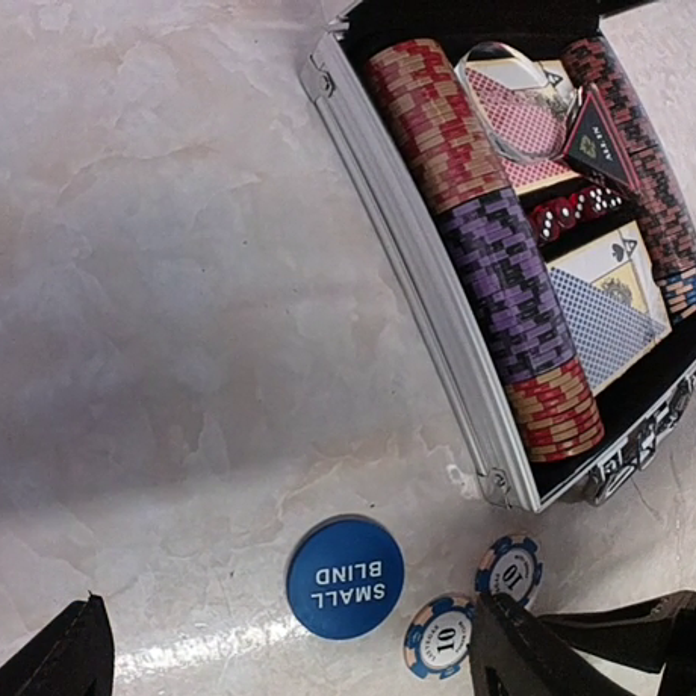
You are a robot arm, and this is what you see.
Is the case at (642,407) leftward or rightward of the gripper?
right
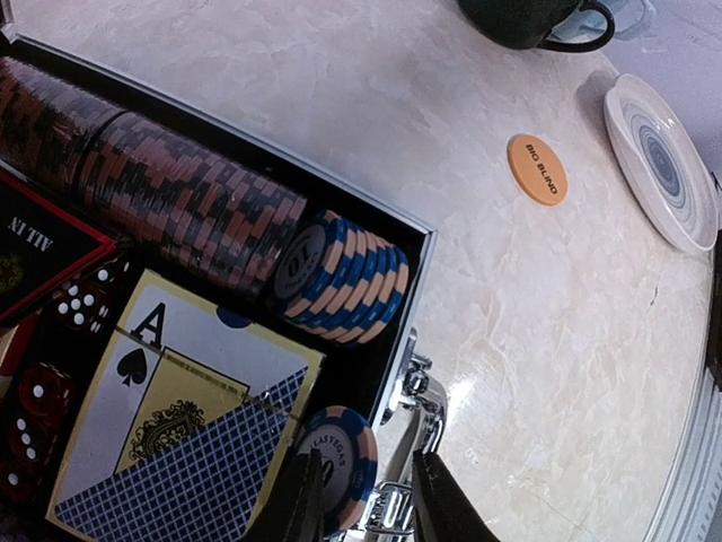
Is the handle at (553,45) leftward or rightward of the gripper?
right
